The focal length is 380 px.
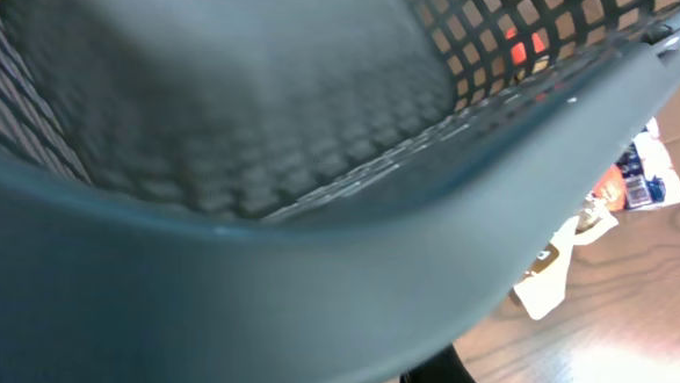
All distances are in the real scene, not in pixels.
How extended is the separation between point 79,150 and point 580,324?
55.0 centimetres

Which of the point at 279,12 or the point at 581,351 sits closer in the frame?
the point at 279,12

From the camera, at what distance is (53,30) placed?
25.6 centimetres

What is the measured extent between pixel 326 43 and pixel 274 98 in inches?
3.48

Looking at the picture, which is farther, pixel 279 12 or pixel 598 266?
pixel 598 266

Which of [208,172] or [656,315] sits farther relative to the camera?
[656,315]

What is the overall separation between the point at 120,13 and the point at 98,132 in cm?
9.7

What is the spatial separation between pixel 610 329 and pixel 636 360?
60 millimetres

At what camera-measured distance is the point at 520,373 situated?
396 millimetres

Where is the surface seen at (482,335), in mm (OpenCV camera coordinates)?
(148, 150, 387)

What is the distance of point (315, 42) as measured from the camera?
0.36 meters

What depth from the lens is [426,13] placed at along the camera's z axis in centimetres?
40.5

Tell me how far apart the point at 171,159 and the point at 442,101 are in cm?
27.9

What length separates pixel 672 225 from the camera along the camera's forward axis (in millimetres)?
638

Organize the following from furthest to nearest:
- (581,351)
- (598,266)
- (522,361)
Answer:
(598,266) → (581,351) → (522,361)

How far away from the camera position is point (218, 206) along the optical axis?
10.80 inches

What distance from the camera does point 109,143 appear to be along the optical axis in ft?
0.83

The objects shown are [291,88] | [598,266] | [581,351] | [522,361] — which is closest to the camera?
[291,88]

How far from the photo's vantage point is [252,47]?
0.33 metres

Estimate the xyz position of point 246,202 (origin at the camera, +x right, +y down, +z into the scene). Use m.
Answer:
(-0.069, 0.008, 0.284)

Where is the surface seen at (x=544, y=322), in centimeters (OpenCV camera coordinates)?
(24.1, 15.3, 43.3)

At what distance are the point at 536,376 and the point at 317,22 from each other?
43.9cm

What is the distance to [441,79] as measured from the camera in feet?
1.36
